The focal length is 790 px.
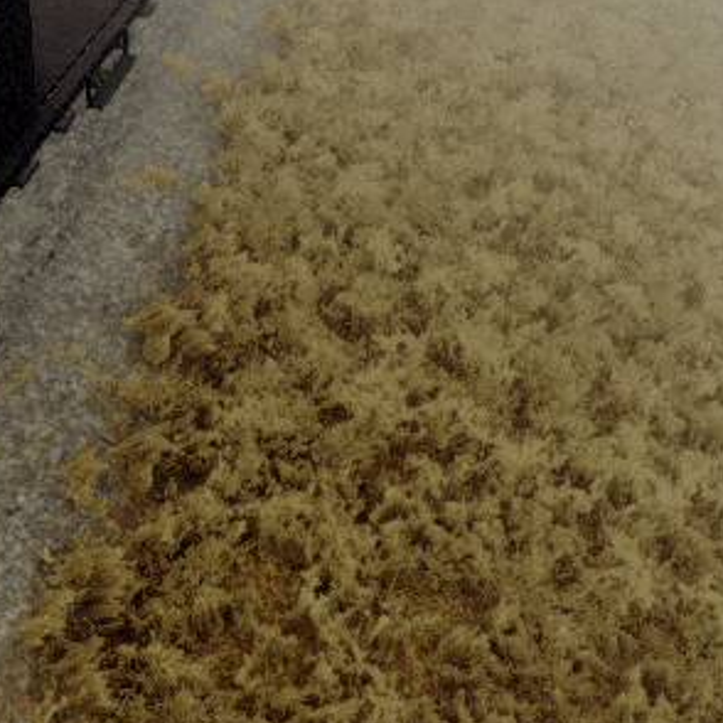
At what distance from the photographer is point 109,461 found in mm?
6123

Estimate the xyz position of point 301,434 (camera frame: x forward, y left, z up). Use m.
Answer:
(6.60, 0.49, -0.54)

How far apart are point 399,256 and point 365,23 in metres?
5.88

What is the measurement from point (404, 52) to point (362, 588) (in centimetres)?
898

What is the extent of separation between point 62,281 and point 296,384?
7.51 ft

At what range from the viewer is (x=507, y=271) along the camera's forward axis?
28.1ft

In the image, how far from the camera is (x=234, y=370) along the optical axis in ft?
23.7

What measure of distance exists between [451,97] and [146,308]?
652 cm

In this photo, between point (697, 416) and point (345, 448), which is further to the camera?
point (697, 416)

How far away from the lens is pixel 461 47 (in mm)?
12713

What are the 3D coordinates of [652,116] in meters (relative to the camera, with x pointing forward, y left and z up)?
(11.43, -4.40, 3.72)

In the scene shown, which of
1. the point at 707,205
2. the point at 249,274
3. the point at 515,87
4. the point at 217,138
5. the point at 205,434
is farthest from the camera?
the point at 515,87

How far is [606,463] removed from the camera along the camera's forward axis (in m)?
7.01

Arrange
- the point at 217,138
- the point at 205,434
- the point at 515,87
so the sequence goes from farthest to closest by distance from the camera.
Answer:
the point at 515,87 → the point at 217,138 → the point at 205,434

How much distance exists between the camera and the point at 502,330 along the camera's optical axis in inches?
329

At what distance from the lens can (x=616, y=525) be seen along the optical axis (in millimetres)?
6963

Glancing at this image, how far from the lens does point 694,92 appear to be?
41.7 feet

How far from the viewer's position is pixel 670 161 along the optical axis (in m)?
11.1

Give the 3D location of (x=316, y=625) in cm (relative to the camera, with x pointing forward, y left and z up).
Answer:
(593, 32, -179)

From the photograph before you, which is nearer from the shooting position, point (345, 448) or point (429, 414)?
point (345, 448)

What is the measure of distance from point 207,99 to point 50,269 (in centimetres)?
344

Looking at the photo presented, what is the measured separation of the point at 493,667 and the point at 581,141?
7.74 meters
